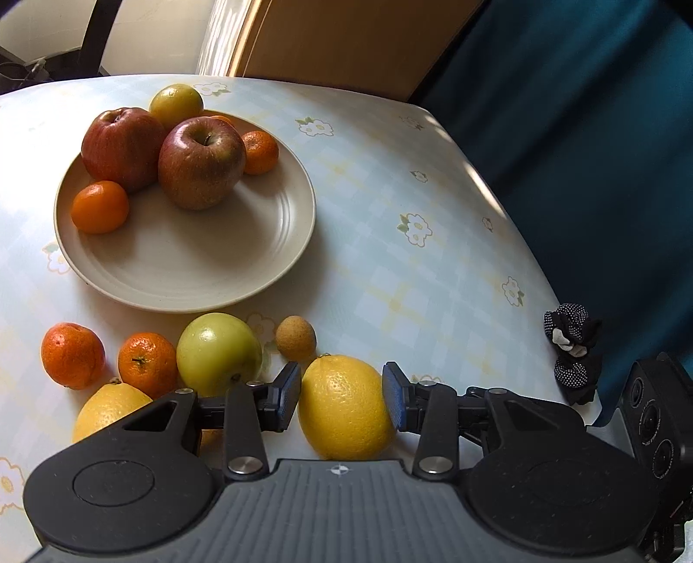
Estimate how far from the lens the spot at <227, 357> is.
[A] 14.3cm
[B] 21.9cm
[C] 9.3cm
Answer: A
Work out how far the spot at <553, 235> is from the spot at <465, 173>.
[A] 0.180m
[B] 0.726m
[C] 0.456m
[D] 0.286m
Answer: A
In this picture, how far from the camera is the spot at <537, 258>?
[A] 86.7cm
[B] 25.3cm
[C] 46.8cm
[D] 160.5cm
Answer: C
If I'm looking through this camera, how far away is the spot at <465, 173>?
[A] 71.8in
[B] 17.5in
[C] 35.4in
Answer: B
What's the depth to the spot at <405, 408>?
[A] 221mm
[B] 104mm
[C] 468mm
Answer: B
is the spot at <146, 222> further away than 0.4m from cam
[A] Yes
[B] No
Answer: B
